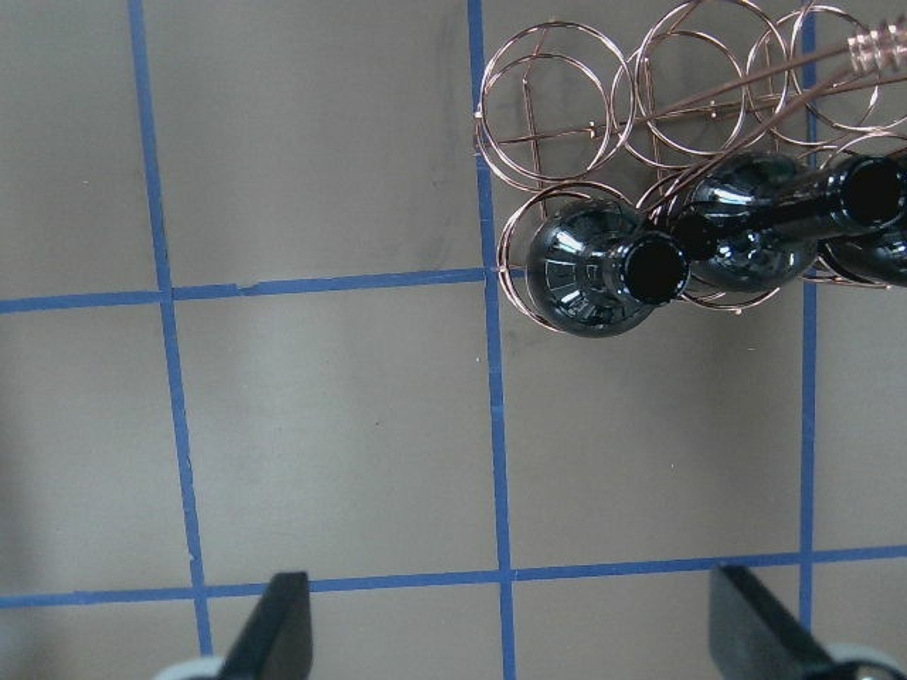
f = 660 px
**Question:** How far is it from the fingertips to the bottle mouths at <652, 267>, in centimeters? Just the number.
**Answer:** 12.7

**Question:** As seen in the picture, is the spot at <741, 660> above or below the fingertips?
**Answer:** below

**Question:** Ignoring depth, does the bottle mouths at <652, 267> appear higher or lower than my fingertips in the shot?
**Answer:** higher

